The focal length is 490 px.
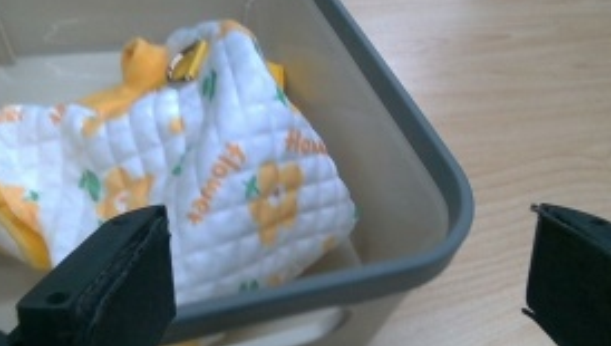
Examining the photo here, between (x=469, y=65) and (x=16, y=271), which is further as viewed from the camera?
(x=469, y=65)

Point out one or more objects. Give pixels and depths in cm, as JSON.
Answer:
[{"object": "cloth", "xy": [208, 173], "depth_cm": 17.3}]

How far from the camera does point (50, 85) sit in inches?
11.97

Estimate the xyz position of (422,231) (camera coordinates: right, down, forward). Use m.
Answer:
(0.046, 0.023, 0.191)

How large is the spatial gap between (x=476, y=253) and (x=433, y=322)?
0.06 m

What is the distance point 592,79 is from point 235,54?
364 millimetres

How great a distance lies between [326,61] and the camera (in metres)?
0.26

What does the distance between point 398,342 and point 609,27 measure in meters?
0.45

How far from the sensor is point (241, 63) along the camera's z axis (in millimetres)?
190

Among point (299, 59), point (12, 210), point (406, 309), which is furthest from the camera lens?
point (299, 59)

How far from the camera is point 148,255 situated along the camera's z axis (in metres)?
0.08

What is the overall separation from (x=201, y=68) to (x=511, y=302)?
0.633ft

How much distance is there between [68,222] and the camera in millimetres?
200

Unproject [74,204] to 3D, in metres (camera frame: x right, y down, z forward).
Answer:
(-0.098, 0.013, 0.204)

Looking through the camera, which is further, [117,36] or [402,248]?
[117,36]

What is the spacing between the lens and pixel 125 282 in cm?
7.5

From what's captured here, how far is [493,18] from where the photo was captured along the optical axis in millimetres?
477

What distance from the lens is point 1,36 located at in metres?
0.29
